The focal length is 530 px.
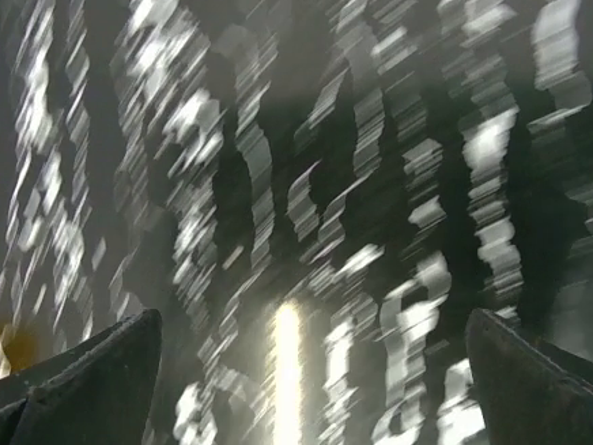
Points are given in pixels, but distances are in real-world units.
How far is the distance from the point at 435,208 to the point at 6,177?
1.025ft

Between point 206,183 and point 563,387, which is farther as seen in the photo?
point 206,183

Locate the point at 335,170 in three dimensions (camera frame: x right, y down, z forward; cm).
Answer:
(2.4, -3.1, 32.3)

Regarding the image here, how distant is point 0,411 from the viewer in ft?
0.262

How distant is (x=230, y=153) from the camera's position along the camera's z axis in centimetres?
34.6

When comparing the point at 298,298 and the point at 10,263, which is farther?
the point at 10,263

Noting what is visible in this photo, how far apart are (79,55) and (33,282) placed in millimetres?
166

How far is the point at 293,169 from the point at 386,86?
0.244 feet

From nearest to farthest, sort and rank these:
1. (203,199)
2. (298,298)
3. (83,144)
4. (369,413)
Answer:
(369,413) → (298,298) → (203,199) → (83,144)

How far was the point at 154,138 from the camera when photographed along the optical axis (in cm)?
36.6

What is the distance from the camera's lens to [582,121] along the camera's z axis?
0.920ft

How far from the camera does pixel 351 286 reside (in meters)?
0.312

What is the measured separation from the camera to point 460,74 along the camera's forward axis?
11.98 inches

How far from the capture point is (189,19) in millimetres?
366

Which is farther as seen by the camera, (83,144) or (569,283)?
(83,144)

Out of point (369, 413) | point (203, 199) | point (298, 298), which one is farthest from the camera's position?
point (203, 199)

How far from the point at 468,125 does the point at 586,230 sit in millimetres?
85

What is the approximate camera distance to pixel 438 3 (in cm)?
31.2

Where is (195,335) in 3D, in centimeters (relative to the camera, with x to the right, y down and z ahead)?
(-6.5, 7.3, 34.2)

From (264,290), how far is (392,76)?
0.149 metres

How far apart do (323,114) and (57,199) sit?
0.201 metres

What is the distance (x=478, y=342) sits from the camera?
0.139m

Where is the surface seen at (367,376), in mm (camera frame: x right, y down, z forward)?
(42, 89, 304)
